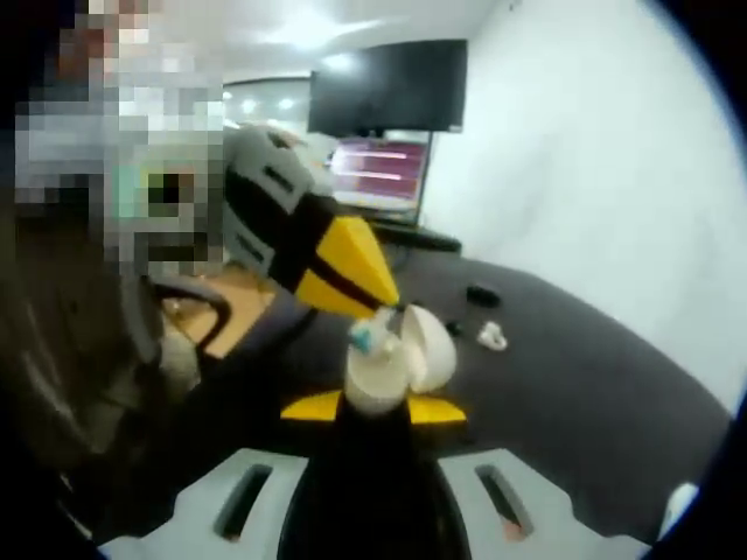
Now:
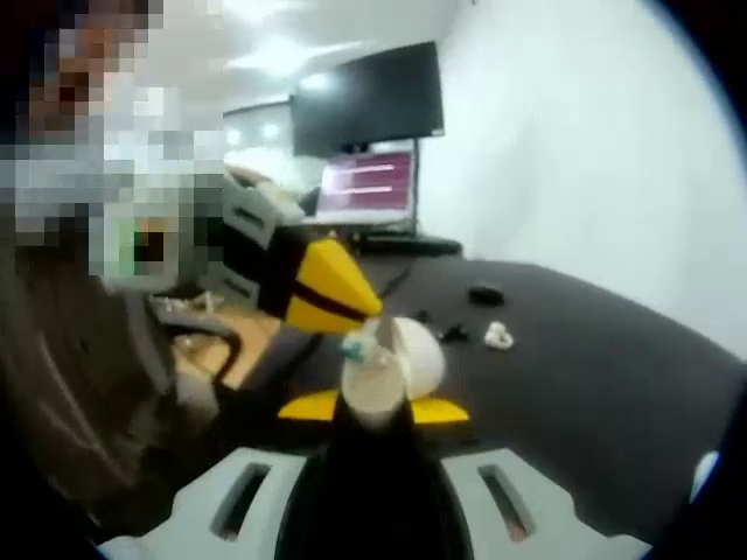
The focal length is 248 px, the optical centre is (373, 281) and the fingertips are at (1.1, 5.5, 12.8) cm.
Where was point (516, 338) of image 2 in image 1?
[510, 341]
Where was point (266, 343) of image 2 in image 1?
[258, 316]
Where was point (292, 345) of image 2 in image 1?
[282, 323]
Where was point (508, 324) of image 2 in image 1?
[502, 327]
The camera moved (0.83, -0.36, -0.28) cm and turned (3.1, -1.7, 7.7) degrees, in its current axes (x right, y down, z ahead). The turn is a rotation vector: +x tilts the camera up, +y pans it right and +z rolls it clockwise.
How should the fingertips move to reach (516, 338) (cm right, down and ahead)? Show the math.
In image 1: (510, 341)
Lens distortion: too large to triangulate
Depth ≈ 21.9 cm
Right of the camera ≈ 14.7 cm
Down from the camera ≈ 5.9 cm
From the fingertips = (right, down, depth) - fingertips = (14.7, 5.9, 21.9) - (1.1, 5.5, 12.8) = (13.6, 0.4, 9.1) cm
Between the fingers? no
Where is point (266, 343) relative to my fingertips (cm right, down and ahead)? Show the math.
In image 1: (258, 316)
Lens distortion: small
Corrected for the turn = (258, 316) rotated by (-3.1, 1.7, -7.7) degrees = (272, 344)
Shift in x = 272 - 266 = 6 px, too small to triangulate
Depth ≈ 20.4 cm
Right of the camera ≈ -9.6 cm
Down from the camera ≈ 5.6 cm
From the fingertips = (right, down, depth) - fingertips = (-9.6, 5.6, 20.4) - (1.1, 5.5, 12.8) = (-10.7, 0.1, 7.6) cm
Between the fingers? no
